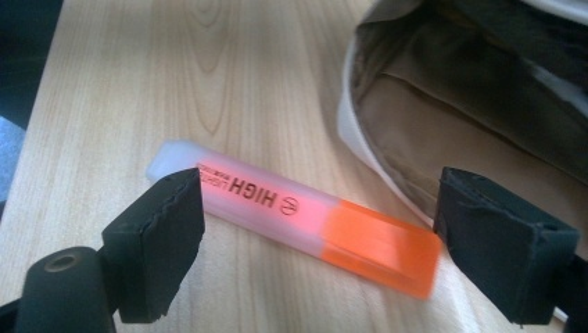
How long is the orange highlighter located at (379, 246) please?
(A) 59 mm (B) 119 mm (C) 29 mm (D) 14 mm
B
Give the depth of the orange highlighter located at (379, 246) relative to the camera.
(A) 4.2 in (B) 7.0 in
A
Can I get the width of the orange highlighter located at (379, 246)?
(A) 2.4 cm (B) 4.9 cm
A
